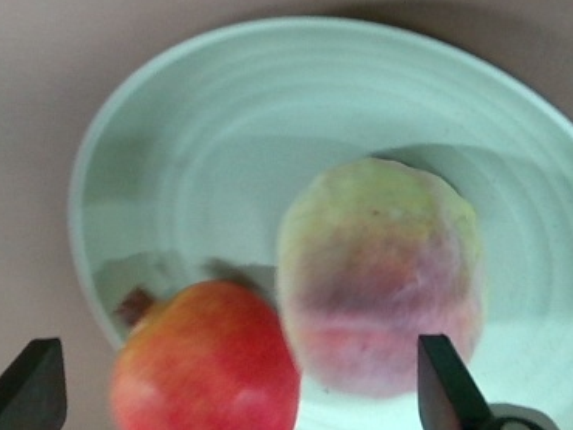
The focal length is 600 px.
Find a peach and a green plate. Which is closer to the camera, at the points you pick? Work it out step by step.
Peach: pixel (378, 242), depth ≈ 19.3 cm
Green plate: pixel (200, 150), depth ≈ 25.4 cm
Compare the depths: 19.3 < 25.4
Closer to the camera: peach
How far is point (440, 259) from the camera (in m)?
0.19
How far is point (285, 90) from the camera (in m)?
0.23
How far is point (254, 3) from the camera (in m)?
0.23
